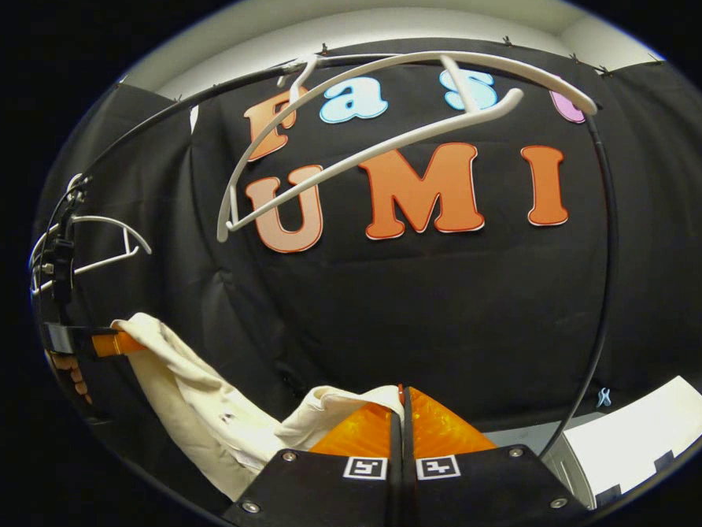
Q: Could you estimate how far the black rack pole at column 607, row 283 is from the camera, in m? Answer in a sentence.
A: In camera coordinates, the black rack pole at column 607, row 283 has a depth of 0.229 m.
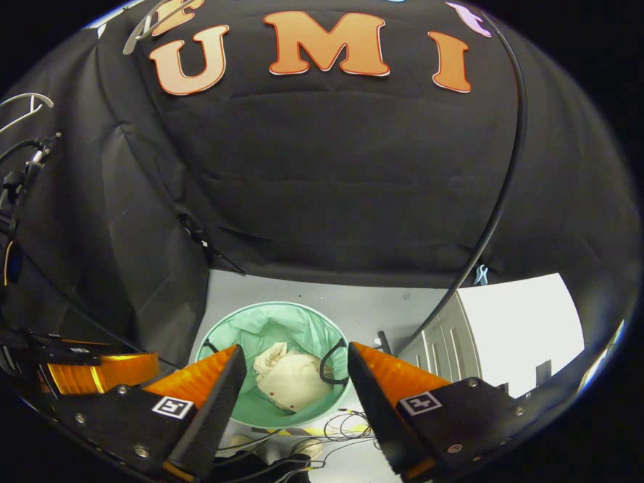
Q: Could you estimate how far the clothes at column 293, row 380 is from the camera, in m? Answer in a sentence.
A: In camera coordinates, the clothes at column 293, row 380 has a depth of 0.709 m.
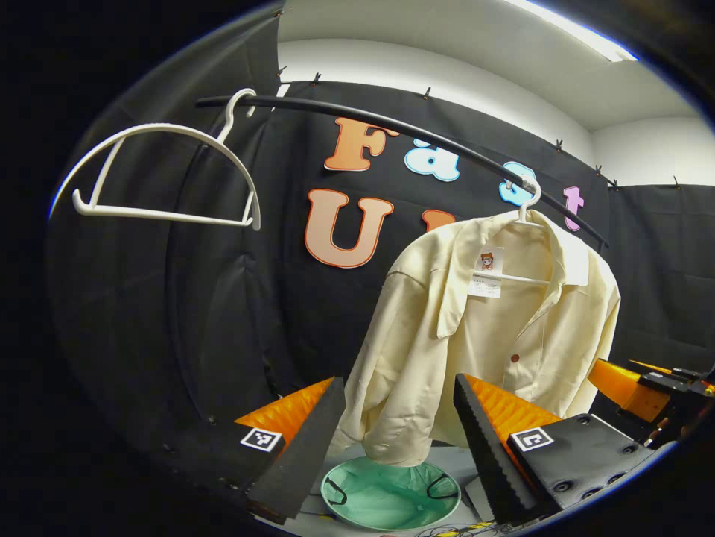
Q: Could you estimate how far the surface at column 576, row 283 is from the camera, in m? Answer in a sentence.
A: In camera coordinates, the surface at column 576, row 283 has a depth of 0.216 m.
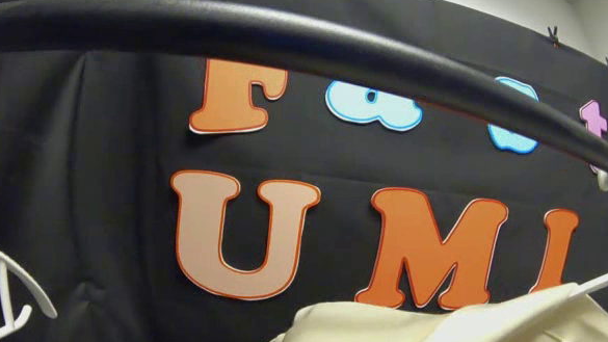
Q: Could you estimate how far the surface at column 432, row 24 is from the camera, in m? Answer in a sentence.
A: In camera coordinates, the surface at column 432, row 24 has a depth of 0.829 m.
